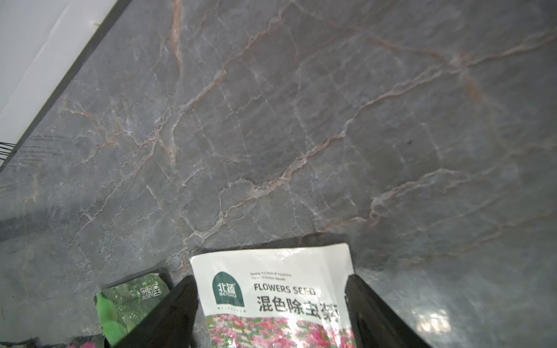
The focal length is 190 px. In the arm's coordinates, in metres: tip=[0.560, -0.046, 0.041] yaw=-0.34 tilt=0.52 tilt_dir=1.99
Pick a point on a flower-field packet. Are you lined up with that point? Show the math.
Flower-field packet: pixel (271, 294)
Spot straight below the gripper: (287, 261)
Gap right in the picture ≈ -0.010 m
Gap up in the picture ≈ -0.022 m
Picture right, in the arm's axes = (cos(yaw), sin(yaw)) = (cos(-0.34), sin(-0.34)) = (0.943, -0.333)
Picture up, in the arm's axes = (-sin(yaw), cos(yaw)) = (0.333, 0.943)
Move = gap right × picture right + gap up × picture up = -0.010 × (0.943, -0.333) + (-0.022) × (0.333, 0.943) = (-0.017, -0.017) m
New position = tip + move = (0.560, -0.046) + (-0.017, -0.017) = (0.543, -0.063) m
Length of the move = √((-0.017)² + (-0.017)²) = 0.024 m
Lined up (within 0.02 m)? 0.024 ≥ 0.02, so no
